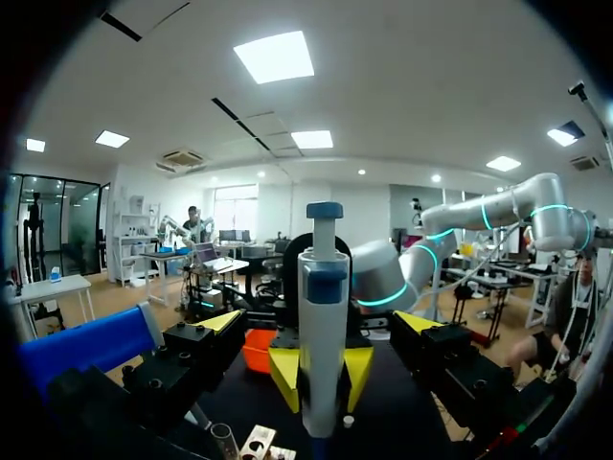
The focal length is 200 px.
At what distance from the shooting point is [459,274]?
2004mm

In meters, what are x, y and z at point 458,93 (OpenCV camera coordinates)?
(1.488, -1.538, 1.308)

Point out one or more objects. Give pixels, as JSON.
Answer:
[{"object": "clear test tube", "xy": [222, 442]}, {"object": "pipette", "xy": [323, 346]}]

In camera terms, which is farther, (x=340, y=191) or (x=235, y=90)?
(x=340, y=191)

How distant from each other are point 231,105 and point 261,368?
2.55 metres

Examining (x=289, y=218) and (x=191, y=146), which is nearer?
(x=191, y=146)

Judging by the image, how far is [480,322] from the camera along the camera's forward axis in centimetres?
201.5

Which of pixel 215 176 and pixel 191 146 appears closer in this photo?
pixel 191 146

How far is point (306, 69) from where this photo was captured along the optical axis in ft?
4.42

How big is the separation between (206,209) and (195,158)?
2.41 meters

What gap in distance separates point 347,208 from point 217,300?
3911 mm

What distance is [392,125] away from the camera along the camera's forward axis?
235.7cm

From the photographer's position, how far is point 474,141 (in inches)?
85.42

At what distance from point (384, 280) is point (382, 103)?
2.36 m

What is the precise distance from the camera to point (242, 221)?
546.6 cm

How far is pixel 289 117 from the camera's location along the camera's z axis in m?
2.31

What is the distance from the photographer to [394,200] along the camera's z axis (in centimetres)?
515.4

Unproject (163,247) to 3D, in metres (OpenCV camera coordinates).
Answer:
(-2.706, 0.136, 2.855)
